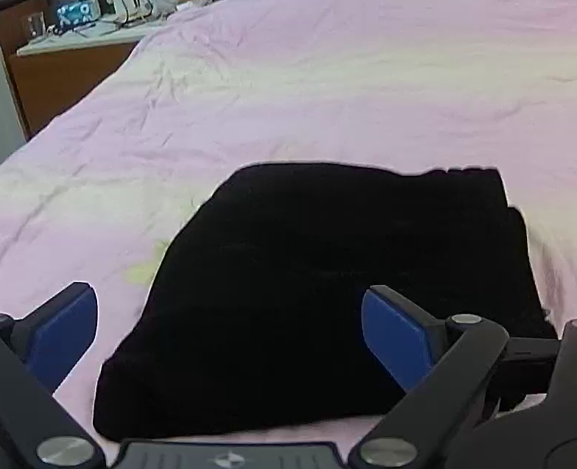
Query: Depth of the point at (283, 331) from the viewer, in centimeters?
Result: 38.7 centimeters
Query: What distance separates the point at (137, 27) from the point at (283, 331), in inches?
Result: 58.6 inches
